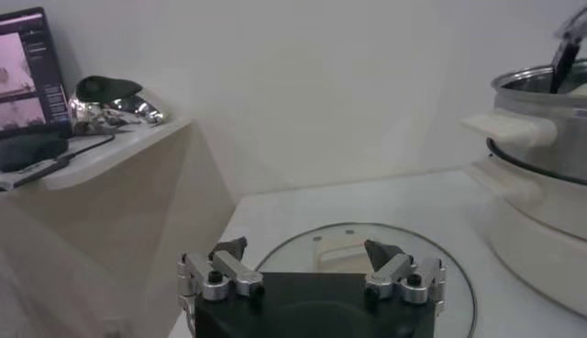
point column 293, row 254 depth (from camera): 46.4 cm
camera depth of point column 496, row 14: 54.0 cm
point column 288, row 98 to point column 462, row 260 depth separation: 23.1 cm
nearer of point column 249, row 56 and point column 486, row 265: point column 486, row 265
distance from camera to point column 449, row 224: 47.5 cm
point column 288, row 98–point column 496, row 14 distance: 41.1 cm
